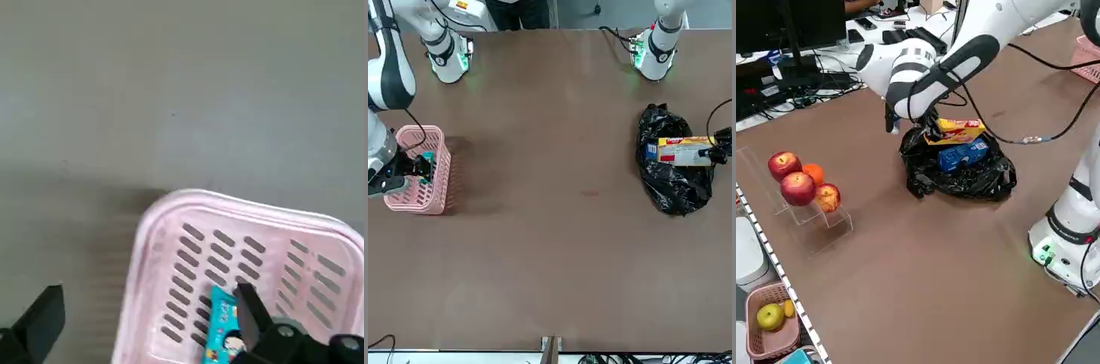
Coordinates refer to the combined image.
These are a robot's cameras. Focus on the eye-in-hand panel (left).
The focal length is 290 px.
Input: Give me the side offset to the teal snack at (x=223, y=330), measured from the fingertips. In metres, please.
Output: Close to 0.074 m right.
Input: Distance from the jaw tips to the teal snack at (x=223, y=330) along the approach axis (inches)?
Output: About 7.4 in along the axis.
